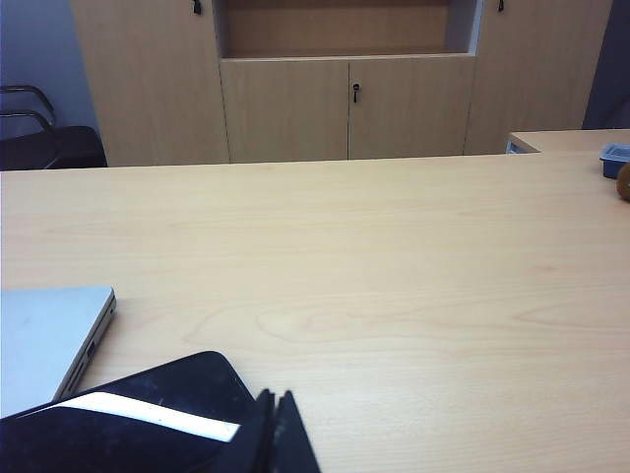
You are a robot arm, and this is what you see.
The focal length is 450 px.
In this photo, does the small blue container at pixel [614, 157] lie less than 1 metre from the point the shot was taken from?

yep

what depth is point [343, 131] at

1.90 metres

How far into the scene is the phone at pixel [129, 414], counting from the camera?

0.26 metres

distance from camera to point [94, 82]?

1.74 metres

